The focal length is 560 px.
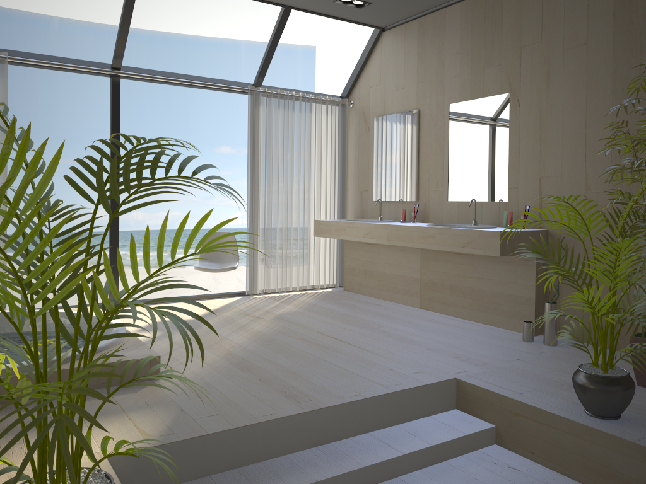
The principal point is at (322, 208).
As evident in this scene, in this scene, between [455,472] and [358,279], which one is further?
[358,279]

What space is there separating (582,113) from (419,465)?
2.66 meters

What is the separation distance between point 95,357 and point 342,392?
1309mm

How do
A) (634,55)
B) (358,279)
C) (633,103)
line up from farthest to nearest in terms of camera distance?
(358,279), (634,55), (633,103)

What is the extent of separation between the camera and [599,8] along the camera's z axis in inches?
150

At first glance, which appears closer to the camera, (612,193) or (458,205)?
(612,193)

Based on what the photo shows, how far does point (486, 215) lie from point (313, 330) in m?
1.72

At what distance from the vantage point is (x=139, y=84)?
1491 cm

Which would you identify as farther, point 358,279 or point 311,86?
point 311,86

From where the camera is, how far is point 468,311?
15.1 feet

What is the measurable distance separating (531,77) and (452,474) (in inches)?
117

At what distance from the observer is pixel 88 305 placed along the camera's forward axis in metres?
4.85

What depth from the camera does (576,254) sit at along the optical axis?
3.94 m

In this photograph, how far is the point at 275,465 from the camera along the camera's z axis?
2.39 metres

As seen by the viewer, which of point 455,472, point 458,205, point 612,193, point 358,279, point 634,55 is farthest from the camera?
point 358,279

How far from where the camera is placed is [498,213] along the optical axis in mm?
4505

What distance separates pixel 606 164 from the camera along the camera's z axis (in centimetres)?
376

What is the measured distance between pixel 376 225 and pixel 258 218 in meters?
1.28

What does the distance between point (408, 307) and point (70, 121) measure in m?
12.0

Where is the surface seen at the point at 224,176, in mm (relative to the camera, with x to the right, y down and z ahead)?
(-2764, -913, 15733)

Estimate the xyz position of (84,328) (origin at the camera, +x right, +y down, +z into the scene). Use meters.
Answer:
(-1.66, 0.83, 3.87)

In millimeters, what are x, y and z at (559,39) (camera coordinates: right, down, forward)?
(1716, -1230, 4057)

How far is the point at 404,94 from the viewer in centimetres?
547
